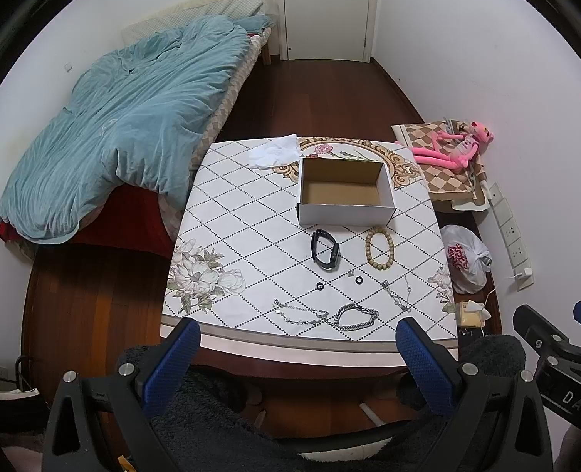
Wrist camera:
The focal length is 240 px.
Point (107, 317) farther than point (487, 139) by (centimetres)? Roughly 13.4 cm
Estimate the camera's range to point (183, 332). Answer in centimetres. Roughly 9.1 cm
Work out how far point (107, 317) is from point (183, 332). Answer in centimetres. Roughly 113.6 cm
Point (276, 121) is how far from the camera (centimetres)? Roughly 138.5 cm
